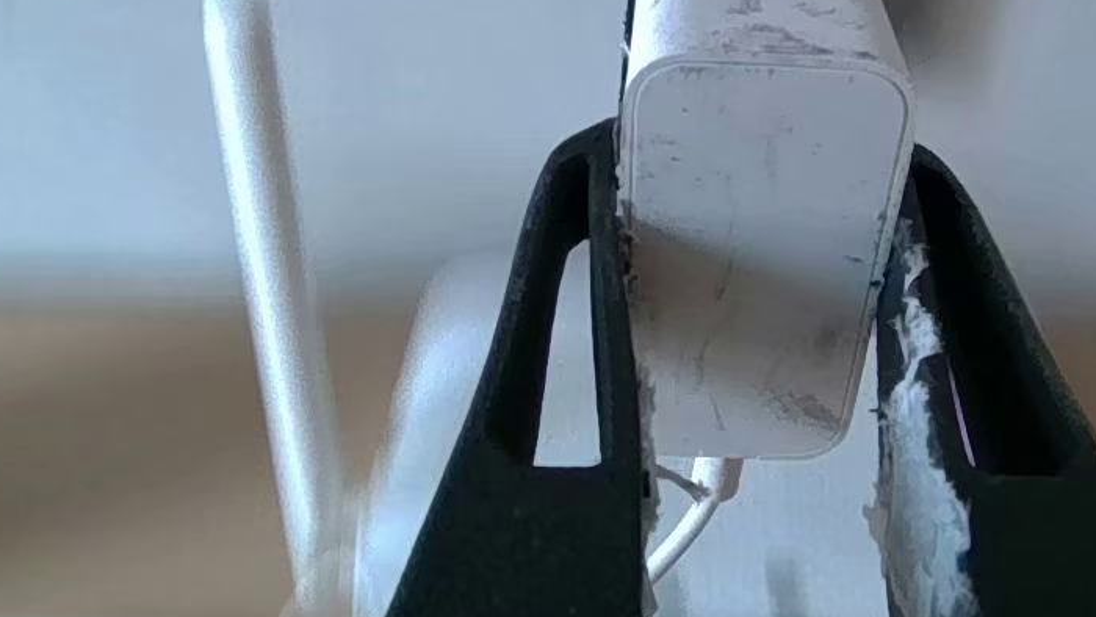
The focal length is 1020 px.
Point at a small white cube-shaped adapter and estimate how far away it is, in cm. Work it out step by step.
Location: (769, 88)
Edges: (620, 173), (904, 181)
Span in pixels = √((904 - 620)² + (181 - 173)²) = 284 px
Real span ≈ 3.1 cm
Distance = focal length × real span / span in pixels = 1020 × 3.1 / 284 = 11.1 cm
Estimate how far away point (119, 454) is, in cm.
36.3
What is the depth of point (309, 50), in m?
0.336
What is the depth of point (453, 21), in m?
0.326
